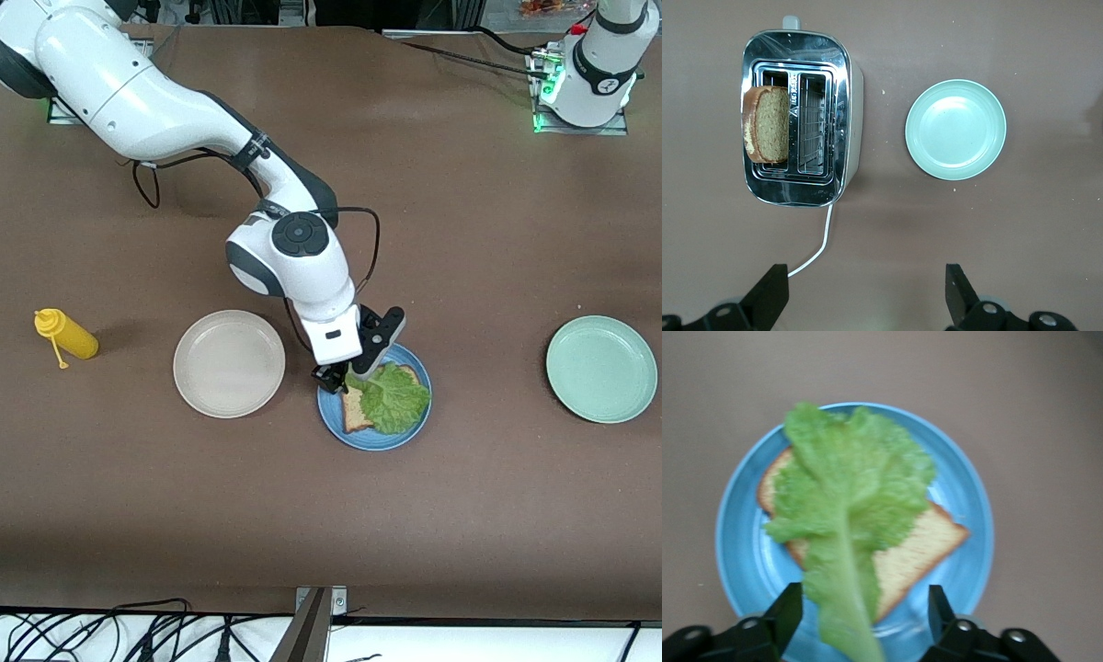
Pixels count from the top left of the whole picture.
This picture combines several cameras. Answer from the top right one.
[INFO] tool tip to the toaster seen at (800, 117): 27.4 cm
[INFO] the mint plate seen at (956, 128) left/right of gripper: right
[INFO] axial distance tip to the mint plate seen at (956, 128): 38.9 cm
